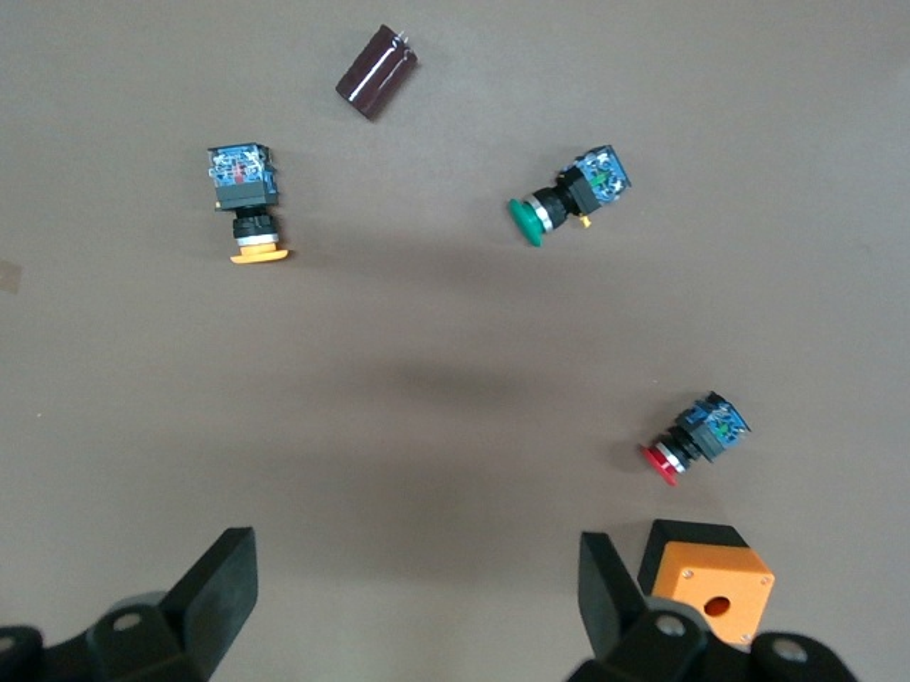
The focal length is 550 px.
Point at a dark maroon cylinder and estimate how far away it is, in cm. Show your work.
Pixel: (387, 60)
Edges: (353, 105), (403, 38)
Span in pixels = √((403 - 353)² + (105 - 38)²) = 84 px
True span ≈ 5.2 cm
Distance from the camera = focal length × true span / span in pixels = 550 × 5.2 / 84 = 34.0 cm
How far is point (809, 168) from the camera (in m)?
0.40
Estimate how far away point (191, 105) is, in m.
0.38
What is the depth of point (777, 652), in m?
0.10
